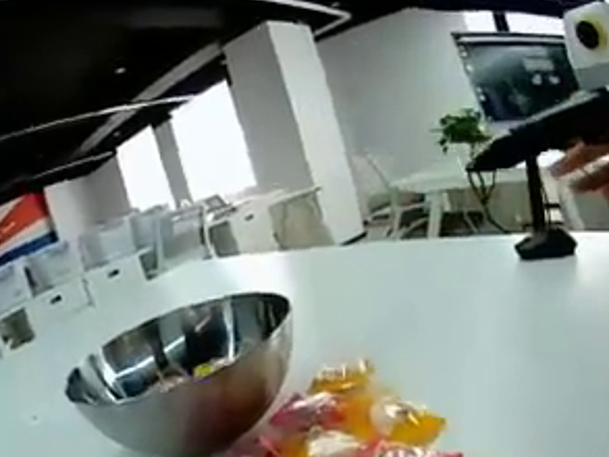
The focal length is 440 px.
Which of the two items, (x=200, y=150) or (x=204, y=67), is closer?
(x=204, y=67)

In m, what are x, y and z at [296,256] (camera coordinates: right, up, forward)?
(-0.019, -0.064, 0.996)

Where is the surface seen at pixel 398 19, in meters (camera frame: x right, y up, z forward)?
(1.022, 2.429, 4.523)

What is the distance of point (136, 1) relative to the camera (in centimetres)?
310.3

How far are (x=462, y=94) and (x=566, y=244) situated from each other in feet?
13.97

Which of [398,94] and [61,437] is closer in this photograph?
[61,437]

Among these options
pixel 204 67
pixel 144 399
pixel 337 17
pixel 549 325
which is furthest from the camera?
pixel 204 67

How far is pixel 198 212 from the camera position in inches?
116.68

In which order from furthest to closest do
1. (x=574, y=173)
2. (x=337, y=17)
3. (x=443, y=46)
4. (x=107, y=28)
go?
(x=337, y=17) → (x=443, y=46) → (x=107, y=28) → (x=574, y=173)

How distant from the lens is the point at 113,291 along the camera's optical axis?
2.41 meters

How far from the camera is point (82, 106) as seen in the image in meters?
4.92

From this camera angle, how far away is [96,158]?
6303 millimetres

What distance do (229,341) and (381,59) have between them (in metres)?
4.95

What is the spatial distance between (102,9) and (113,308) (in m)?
3.08

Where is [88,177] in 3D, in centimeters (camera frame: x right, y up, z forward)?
(-340.4, 95.2, 638.4)

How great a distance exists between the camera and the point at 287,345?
0.31 metres

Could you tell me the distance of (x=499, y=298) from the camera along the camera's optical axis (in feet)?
1.53

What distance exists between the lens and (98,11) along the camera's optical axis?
299.1 centimetres

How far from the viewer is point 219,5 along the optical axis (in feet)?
12.27

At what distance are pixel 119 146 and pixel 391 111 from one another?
4.06 m

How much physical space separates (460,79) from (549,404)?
4.65m

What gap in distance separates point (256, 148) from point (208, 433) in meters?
4.61
